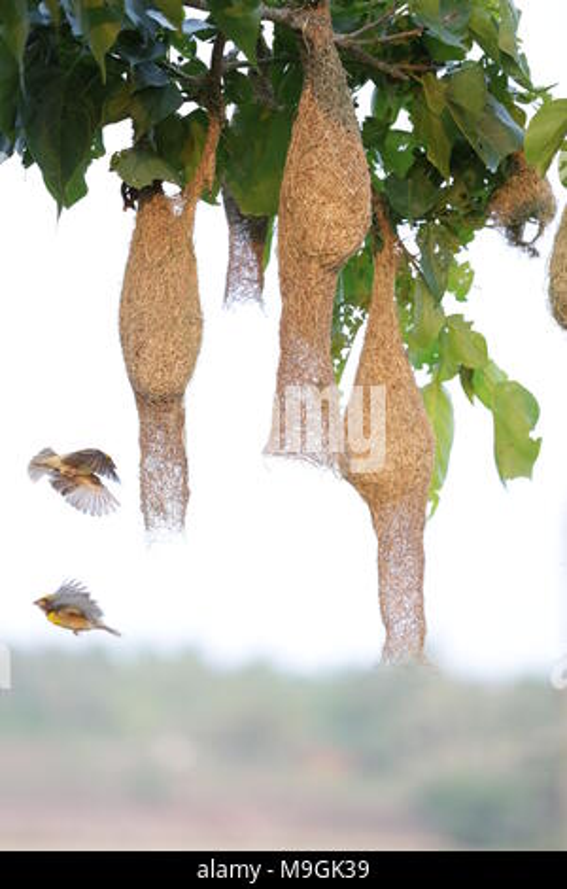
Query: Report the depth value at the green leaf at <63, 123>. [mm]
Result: 2972 millimeters
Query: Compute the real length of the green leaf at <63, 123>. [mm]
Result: 200 millimeters
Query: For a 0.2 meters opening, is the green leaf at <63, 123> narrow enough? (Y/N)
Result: Y
